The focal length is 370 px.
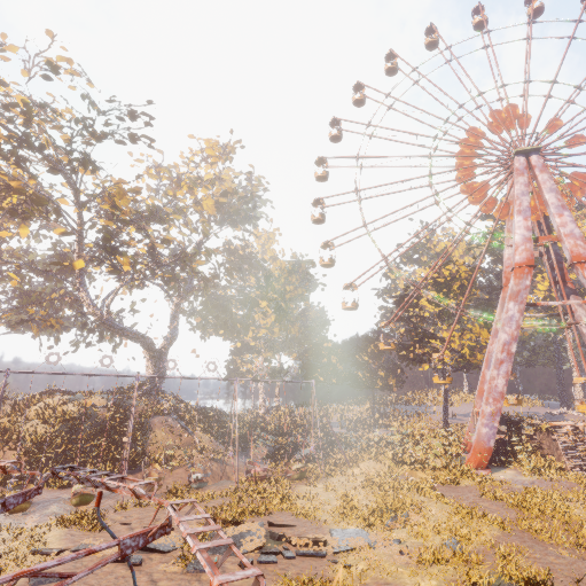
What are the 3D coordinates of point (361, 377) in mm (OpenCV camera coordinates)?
(9977, 11988, 52883)

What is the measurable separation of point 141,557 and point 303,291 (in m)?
52.9

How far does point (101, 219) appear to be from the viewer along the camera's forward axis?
133 feet

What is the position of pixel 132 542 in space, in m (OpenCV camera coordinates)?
(-1.46, 2.29, 3.60)

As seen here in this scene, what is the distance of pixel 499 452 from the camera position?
28187 millimetres

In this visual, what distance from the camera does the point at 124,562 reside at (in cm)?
1271

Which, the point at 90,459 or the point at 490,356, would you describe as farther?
the point at 490,356

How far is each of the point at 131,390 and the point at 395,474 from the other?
80.7ft

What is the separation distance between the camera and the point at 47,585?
11.3 meters

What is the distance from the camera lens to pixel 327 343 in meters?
65.2

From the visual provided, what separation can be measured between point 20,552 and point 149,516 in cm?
486

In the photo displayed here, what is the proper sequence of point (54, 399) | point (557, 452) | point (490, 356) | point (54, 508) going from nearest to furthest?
point (54, 508), point (557, 452), point (54, 399), point (490, 356)

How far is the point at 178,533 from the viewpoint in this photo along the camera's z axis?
49.7ft

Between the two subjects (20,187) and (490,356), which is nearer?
(20,187)

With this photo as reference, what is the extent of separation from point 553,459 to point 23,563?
29786 mm

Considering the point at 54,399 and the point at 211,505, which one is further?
the point at 54,399

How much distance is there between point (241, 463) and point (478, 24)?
52419 millimetres

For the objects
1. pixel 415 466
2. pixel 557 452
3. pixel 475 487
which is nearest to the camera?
pixel 475 487

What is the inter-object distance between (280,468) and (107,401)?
47.8 feet

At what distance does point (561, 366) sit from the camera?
188 ft

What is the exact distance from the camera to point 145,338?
1371 inches

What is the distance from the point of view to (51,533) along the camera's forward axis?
15.2 metres

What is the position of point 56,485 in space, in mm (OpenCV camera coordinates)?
(-13064, 10625, 21794)
